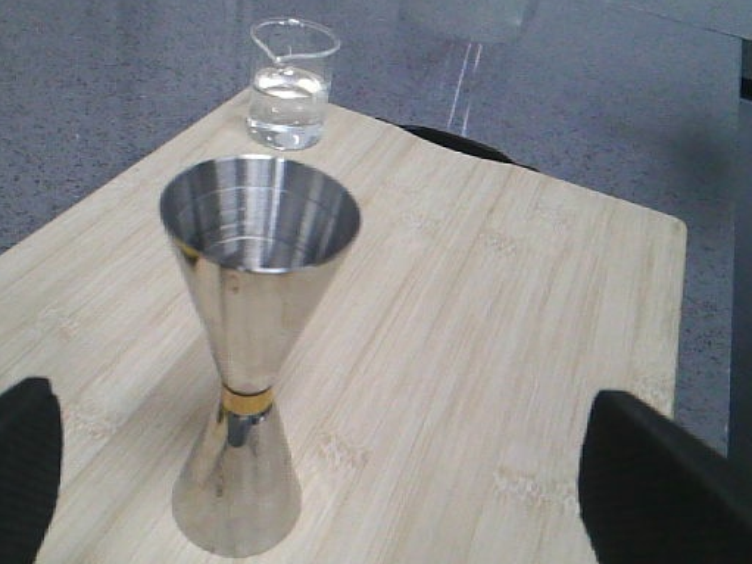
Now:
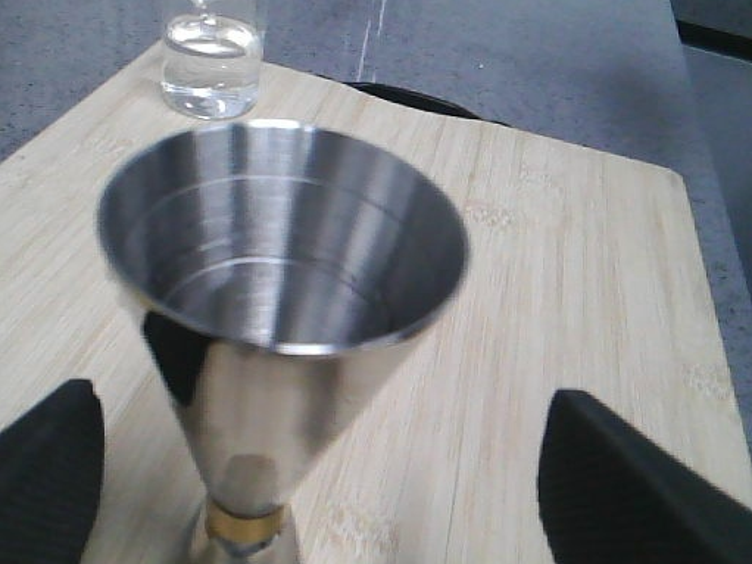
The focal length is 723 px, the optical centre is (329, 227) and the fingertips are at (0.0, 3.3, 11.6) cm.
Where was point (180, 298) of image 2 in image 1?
[207, 254]
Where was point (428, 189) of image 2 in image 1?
[350, 197]
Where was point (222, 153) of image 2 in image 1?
[231, 173]
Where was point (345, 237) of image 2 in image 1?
[305, 224]
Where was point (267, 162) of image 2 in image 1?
[256, 179]
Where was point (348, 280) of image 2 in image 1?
[300, 247]
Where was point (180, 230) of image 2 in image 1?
[209, 216]
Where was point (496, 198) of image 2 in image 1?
[508, 229]
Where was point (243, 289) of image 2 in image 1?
[243, 255]
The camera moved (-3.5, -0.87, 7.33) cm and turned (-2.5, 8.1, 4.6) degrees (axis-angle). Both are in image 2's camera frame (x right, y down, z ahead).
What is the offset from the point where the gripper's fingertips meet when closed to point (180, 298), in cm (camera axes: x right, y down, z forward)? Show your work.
In image 1: (207, 254)
Lens distortion: small
Corrected for the turn = (207, 254) rotated by (2.5, -8.1, -4.6) degrees = (100, 237)
Parallax in x = 100 - 180 = -80 px
Pixels from centre = 100 - 329 = -229 px
Depth = (focal length * move right - pixels from centre * move ahead) / parallax = (723 * (-3.5) - (-229) * 7.33) / (-80) = (-2530.5 - (-1678.57)) / (-80) = -851.93 / (-80) = 10.6 cm
Right of the camera = (x - centre x) * depth / focal length = (180 - 329) * 10.6 / 723 = -2.2 cm
Down from the camera = (y - centre y) * depth / focal length = (298 - 227) * 10.6 / 723 = 1.0 cm
From the fingertips = (right, down, depth) - fingertips = (-2.2, 1.0, 10.6) - (0.0, 3.3, 11.6) = (-2.2, -2.3, -1.0) cm
Between the fingers? no
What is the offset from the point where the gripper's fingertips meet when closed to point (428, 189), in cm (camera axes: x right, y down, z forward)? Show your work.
In image 1: (350, 197)
Lens distortion: small
Corrected for the turn = (350, 197) rotated by (2.5, -8.1, -4.6) degrees = (244, 168)
Parallax in x = 244 - 428 = -184 px
Pixels from centre = 244 - 329 = -85 px
Depth = (focal length * move right - pixels from centre * move ahead) / parallax = (723 * (-3.5) - (-85) * 7.33) / (-184) = (-2530.5 - (-623.05)) / (-184) = -1907.45 / (-184) = 10.4 cm
Right of the camera = (x - centre x) * depth / focal length = (428 - 329) * 10.4 / 723 = 1.4 cm
Down from the camera = (y - centre y) * depth / focal length = (189 - 227) * 10.4 / 723 = -0.5 cm
From the fingertips = (right, down, depth) - fingertips = (1.4, -0.5, 10.4) - (0.0, 3.3, 11.6) = (1.4, -3.8, -1.2) cm
Between the fingers? no
